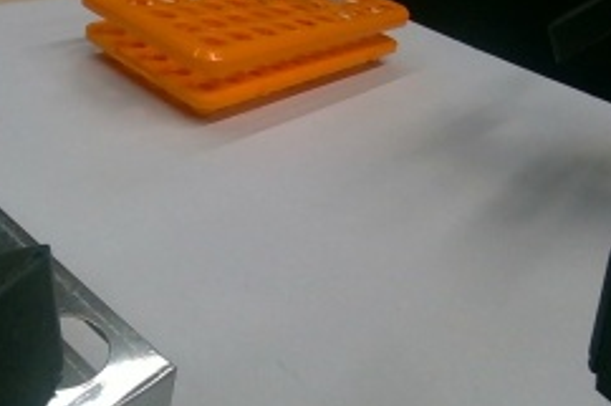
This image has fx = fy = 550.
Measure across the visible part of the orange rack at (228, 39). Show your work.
Physical size ≈ 21.3 cm
Edges: (102, 49), (382, 32)
Size in the image = √((382 − 102)² + (49 − 32)²) = 281 px
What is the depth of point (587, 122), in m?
0.47
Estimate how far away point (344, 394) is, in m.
0.20
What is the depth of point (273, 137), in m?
0.34
